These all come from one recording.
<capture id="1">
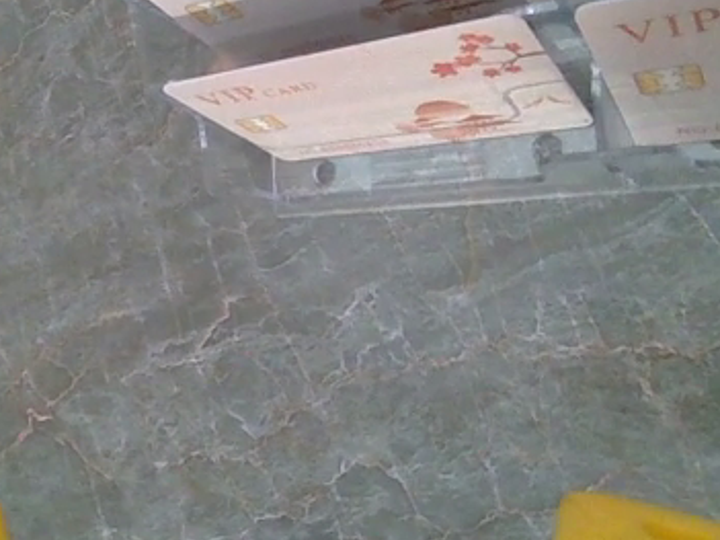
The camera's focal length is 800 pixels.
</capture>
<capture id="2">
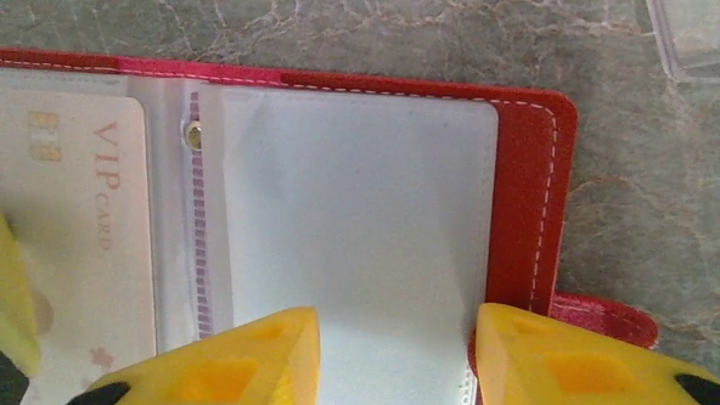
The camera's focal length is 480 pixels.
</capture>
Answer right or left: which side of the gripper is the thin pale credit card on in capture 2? left
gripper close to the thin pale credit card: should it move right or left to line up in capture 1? right
